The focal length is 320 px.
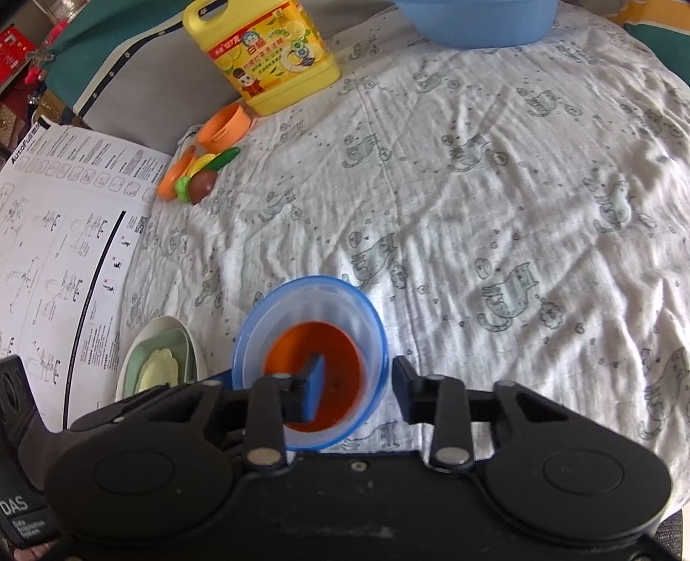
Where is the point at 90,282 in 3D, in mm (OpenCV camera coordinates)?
(-481, -5, 430)

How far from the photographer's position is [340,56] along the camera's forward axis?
0.398 meters

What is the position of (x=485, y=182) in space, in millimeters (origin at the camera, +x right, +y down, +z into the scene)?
(99, -79, 224)

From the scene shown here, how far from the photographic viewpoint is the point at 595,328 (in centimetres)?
14.9

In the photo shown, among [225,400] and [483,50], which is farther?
[483,50]

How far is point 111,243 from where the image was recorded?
47.7 centimetres

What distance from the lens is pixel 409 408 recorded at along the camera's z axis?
10.0 centimetres

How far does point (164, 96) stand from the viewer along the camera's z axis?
51.2cm

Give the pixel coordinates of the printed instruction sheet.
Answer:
(56, 241)

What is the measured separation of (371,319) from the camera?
15.4 centimetres

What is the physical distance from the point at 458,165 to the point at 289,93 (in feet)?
0.973

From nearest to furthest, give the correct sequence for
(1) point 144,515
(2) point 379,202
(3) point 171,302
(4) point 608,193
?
(1) point 144,515 < (4) point 608,193 < (2) point 379,202 < (3) point 171,302

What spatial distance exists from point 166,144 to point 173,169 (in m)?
0.226

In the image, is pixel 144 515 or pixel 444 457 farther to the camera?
pixel 444 457

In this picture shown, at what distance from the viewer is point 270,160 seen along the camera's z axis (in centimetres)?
35.3

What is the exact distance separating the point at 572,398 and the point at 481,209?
143 millimetres

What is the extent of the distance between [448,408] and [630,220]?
0.199 meters

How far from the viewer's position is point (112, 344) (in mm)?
416
